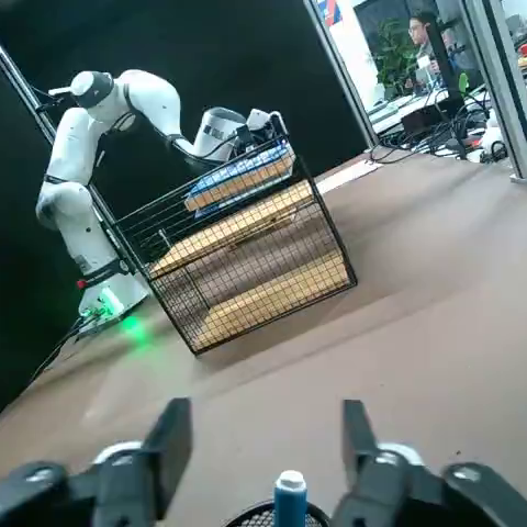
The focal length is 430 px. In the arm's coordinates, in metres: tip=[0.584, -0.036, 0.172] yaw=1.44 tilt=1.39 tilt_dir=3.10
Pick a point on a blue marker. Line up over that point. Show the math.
Blue marker: pixel (290, 486)
Spot straight below the gripper: (309, 480)
Offset right in the picture ≈ -0.007 m
Offset up in the picture ≈ -0.002 m
Picture right, in the arm's axes = (cos(yaw), sin(yaw)) = (cos(1.44), sin(1.44)) = (0.130, 0.991)
Picture up, in the arm's axes = (-sin(yaw), cos(yaw)) = (-0.991, 0.130)
Move = offset right × picture right + offset up × picture up = -0.007 × (0.130, 0.991) + (-0.002) × (-0.991, 0.130) = (0.001, -0.007) m
New position = tip + move = (0.584, -0.036) + (0.001, -0.007) = (0.585, -0.043) m
Length of the move = √(0.001² + (-0.007)²) = 0.007 m
Already lined up (within 0.02 m)? 0.007 < 0.02, so yes
